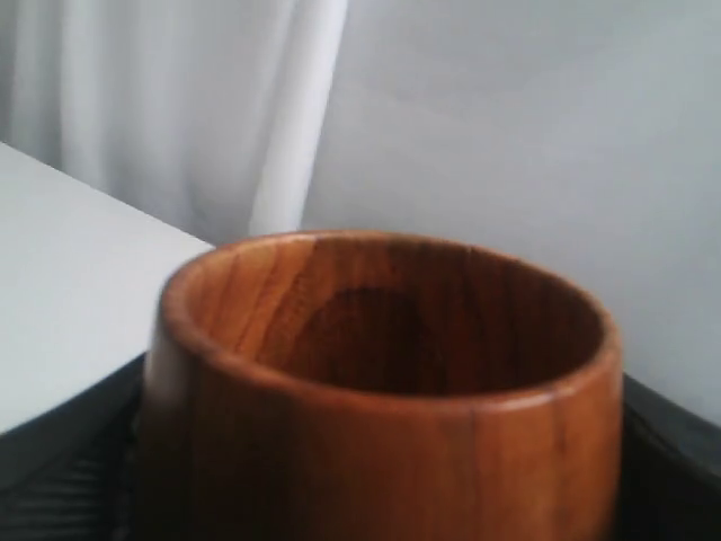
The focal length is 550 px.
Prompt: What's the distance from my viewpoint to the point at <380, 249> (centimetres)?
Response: Maybe 13 cm.

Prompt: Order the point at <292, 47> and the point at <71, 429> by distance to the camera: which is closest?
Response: That would be the point at <71, 429>.

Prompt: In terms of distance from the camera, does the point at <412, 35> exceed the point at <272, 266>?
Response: Yep

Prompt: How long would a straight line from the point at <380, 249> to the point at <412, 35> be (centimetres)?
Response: Looks like 54 cm.

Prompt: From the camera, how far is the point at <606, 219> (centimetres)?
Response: I'd say 57 cm.

